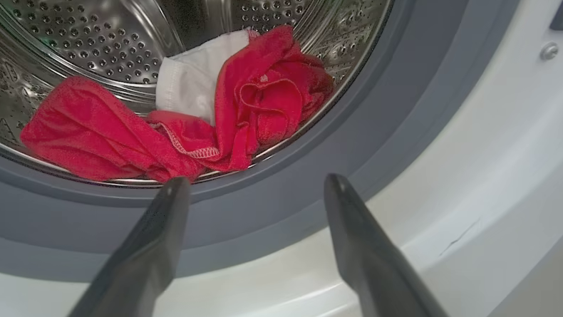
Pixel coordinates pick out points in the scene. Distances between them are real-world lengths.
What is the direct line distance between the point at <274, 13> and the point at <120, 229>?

347 millimetres.

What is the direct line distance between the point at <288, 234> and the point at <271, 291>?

63 millimetres.

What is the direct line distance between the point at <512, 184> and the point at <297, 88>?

142 millimetres.

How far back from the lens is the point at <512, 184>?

210 millimetres.

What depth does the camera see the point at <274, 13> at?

446 millimetres.

